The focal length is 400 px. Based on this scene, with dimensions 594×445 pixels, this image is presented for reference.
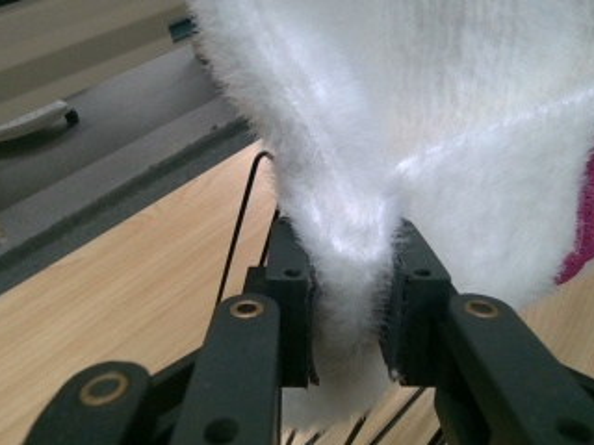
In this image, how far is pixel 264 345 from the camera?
6.2 cm

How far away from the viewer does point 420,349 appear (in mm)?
78

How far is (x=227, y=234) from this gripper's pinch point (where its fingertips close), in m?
0.323

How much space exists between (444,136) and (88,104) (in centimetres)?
202.2

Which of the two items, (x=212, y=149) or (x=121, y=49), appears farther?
(x=212, y=149)

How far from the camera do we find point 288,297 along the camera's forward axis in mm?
76

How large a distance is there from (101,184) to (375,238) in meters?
1.519

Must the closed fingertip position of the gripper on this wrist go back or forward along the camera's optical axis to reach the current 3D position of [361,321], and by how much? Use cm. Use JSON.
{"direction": "back", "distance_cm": 2.3}

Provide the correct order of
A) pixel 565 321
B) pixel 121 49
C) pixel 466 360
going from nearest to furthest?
1. pixel 466 360
2. pixel 565 321
3. pixel 121 49

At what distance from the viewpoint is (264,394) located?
2.08 inches

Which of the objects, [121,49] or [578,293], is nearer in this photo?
[578,293]

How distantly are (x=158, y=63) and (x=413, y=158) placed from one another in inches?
86.13

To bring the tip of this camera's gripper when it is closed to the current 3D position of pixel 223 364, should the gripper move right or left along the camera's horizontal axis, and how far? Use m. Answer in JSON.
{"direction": "left", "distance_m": 0.021}

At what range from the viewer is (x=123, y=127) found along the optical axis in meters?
1.655

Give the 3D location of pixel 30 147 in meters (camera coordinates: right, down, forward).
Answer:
(-1.075, -0.304, 1.605)

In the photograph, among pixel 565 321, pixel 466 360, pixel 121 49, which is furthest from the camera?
pixel 121 49

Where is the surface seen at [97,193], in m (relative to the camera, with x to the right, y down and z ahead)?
(-0.693, -0.100, 1.388)

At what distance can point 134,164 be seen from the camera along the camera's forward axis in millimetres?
1481

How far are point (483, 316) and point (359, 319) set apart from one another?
0.094ft

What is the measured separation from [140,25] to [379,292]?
56.90 inches

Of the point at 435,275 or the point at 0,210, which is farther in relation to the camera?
the point at 0,210

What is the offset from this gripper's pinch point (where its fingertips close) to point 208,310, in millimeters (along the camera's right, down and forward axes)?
(-90, 74, 252)

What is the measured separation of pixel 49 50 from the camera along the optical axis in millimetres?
1128

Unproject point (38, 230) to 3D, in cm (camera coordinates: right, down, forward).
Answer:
(-84.0, 2.7, 129.1)

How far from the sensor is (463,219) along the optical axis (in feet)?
0.409

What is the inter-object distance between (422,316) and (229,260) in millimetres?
334

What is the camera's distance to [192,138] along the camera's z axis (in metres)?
1.567
